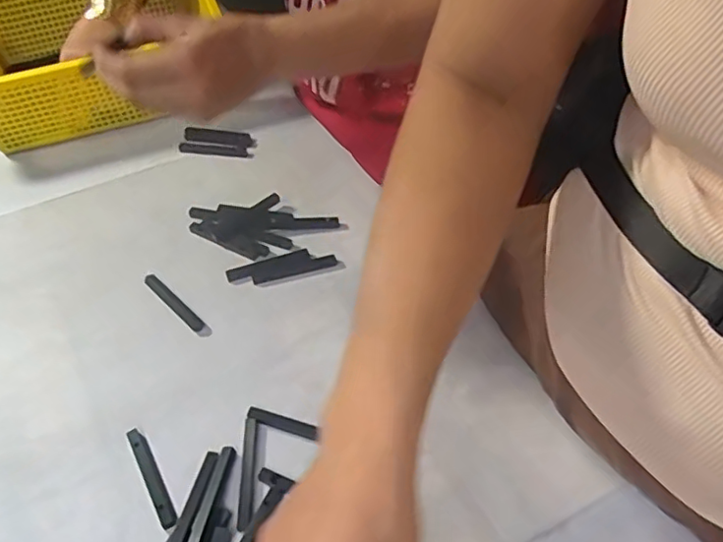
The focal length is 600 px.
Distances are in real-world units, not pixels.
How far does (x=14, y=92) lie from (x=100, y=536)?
17.30 inches

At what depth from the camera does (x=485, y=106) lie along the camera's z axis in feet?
1.008

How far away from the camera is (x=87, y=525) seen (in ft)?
1.288

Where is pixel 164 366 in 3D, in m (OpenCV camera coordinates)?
(-0.159, 0.077, 0.473)

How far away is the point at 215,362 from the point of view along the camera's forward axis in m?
0.475

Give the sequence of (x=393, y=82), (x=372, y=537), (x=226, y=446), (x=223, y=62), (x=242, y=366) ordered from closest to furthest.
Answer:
1. (x=372, y=537)
2. (x=223, y=62)
3. (x=226, y=446)
4. (x=242, y=366)
5. (x=393, y=82)

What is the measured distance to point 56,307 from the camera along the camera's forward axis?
51.1 cm

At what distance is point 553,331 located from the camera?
376 mm

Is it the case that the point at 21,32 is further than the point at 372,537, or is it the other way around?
the point at 21,32

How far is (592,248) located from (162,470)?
31.5cm

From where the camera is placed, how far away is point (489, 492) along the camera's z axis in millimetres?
416

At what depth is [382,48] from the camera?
0.420 m

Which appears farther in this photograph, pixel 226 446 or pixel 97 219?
pixel 97 219

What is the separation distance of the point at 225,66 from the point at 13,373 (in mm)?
309

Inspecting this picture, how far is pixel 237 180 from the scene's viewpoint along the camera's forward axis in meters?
0.612

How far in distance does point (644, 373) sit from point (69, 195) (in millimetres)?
542

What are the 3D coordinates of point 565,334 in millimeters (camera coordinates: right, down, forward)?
(116, 36, 360)

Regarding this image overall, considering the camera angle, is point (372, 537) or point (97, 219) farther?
point (97, 219)

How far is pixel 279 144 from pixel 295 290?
7.86 inches

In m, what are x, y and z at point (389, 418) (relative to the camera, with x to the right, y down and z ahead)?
(0.011, 0.063, 0.259)

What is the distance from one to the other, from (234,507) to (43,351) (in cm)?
22.0

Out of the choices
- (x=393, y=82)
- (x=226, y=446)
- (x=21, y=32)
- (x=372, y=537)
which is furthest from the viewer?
(x=21, y=32)

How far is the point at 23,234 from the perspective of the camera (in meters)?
0.560
